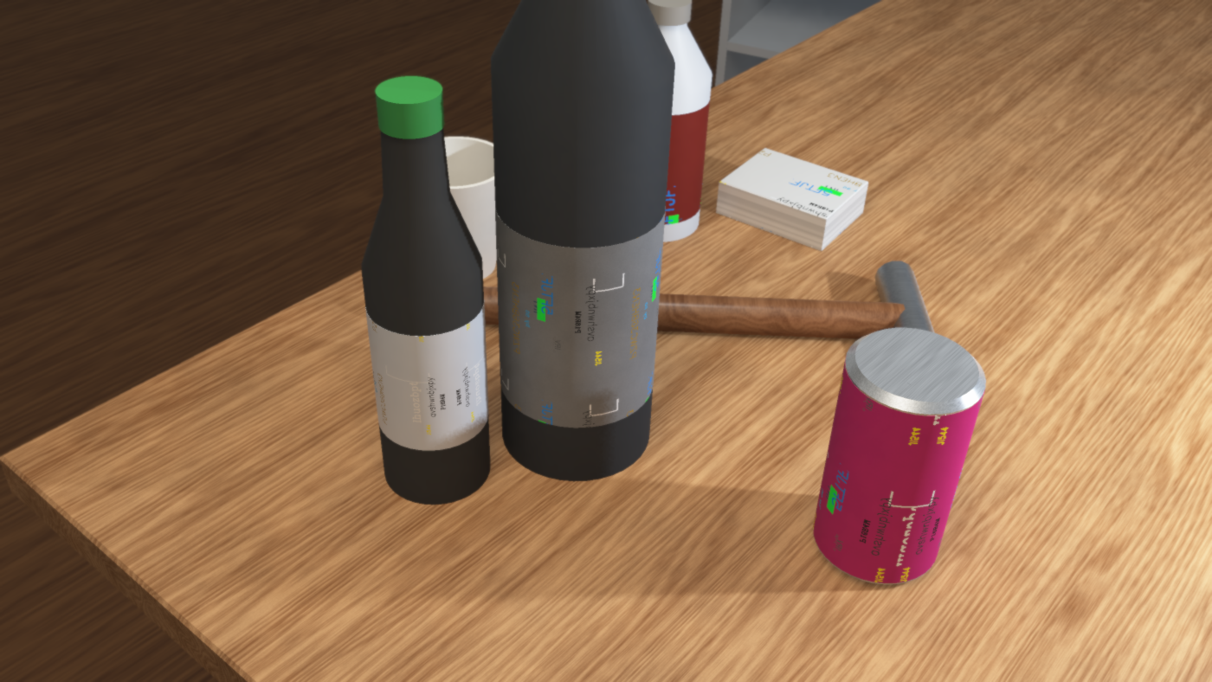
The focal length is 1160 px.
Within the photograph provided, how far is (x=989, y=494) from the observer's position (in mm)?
655

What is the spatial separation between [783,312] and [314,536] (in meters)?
0.33

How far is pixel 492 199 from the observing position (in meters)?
0.77

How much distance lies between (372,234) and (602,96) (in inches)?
5.23

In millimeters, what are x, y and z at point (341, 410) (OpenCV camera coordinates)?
(-159, 42, 697)

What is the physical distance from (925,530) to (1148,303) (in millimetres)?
353

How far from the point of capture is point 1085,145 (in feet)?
3.33

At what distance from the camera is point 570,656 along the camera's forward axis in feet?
1.82

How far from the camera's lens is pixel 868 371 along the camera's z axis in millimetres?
543

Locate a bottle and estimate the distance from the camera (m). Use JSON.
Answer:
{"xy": [425, 308], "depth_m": 0.557}

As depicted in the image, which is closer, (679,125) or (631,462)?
(631,462)

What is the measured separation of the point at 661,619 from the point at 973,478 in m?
0.21

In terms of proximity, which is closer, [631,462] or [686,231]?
[631,462]

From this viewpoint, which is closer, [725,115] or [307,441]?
[307,441]

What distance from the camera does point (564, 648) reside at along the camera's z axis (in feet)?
1.83

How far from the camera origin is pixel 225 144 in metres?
2.35

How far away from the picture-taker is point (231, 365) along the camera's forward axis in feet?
2.39

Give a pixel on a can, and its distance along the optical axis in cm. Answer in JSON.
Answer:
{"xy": [896, 453], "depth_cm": 54.2}

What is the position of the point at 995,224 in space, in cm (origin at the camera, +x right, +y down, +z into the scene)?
(30.3, -9.1, 90.0)
